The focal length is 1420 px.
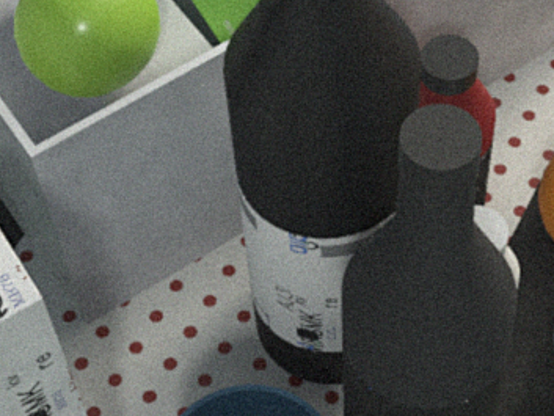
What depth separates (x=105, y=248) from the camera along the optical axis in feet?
2.564

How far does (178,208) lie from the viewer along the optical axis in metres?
0.795

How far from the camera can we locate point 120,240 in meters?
0.784

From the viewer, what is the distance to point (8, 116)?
700 millimetres

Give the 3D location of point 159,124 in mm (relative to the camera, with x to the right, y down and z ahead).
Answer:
(-60, -43, 728)

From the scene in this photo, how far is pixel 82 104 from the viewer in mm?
913

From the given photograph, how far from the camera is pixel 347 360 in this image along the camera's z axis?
641 mm

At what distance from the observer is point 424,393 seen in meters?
0.613

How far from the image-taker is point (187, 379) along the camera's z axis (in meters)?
0.806

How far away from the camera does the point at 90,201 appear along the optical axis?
74.1 cm

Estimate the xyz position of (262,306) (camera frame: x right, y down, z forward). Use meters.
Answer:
(-0.008, 0.053, 0.763)
